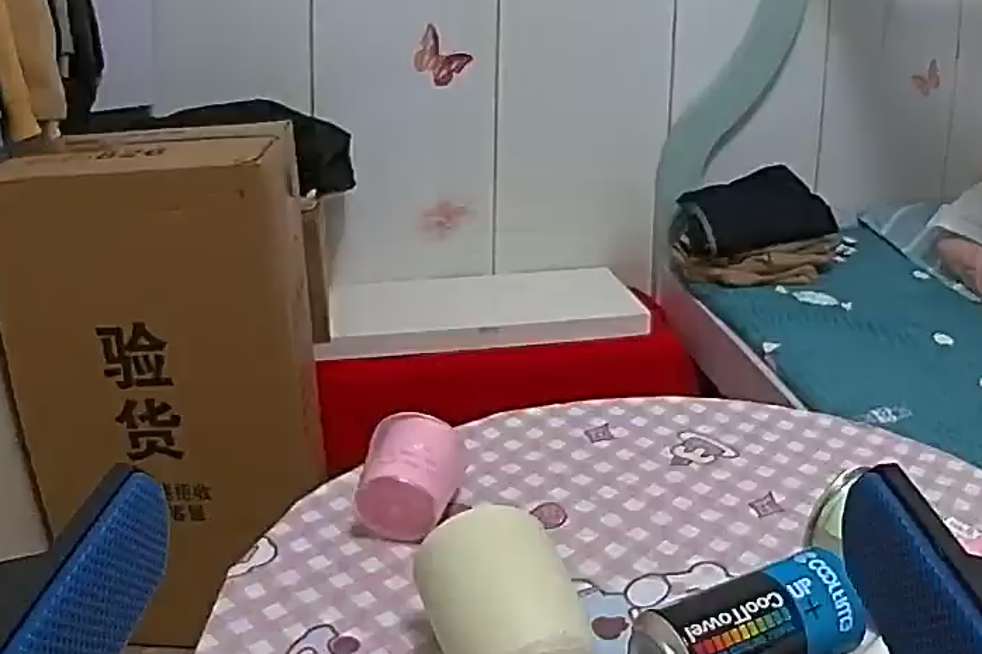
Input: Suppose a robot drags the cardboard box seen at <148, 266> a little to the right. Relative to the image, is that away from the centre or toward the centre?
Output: Toward the centre
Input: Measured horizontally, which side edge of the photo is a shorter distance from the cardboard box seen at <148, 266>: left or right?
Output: Left
